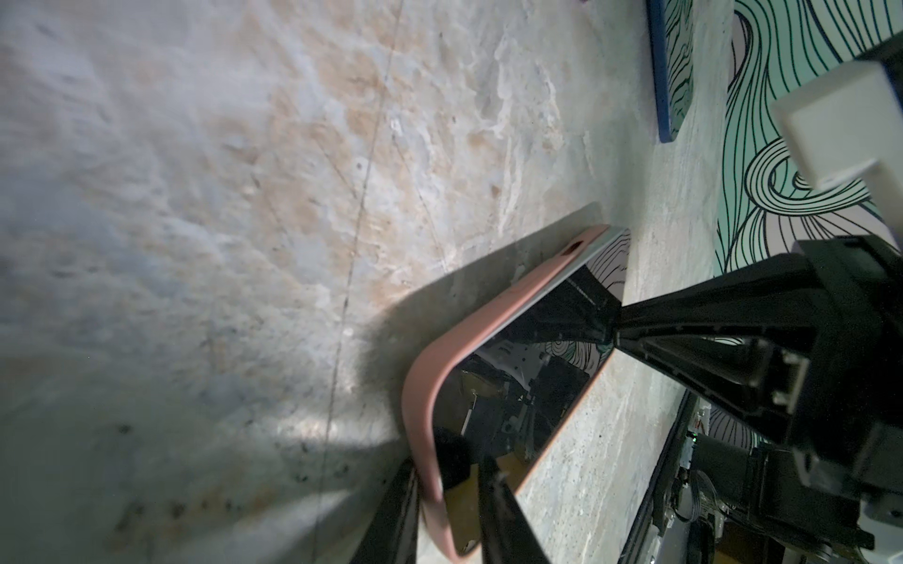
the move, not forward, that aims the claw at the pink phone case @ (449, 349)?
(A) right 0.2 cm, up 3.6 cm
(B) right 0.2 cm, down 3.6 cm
A

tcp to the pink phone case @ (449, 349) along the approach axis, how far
0.8 cm.

